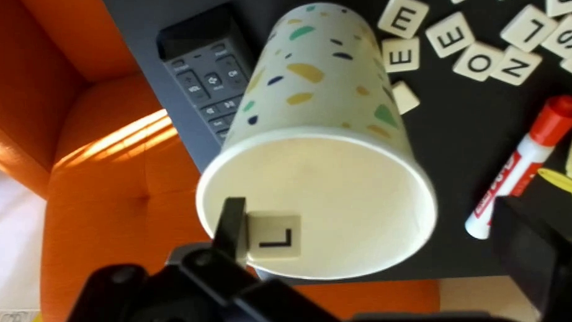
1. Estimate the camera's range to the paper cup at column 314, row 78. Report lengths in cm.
Around 16.3 cm.
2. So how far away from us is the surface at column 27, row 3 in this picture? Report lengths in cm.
Around 73.0 cm.
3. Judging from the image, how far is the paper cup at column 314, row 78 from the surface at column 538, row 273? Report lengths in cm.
Around 9.3 cm.
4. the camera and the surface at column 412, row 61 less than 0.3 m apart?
Yes.
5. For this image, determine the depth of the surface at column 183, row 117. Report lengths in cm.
Around 28.9 cm.
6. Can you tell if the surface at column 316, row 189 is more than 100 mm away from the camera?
Yes.
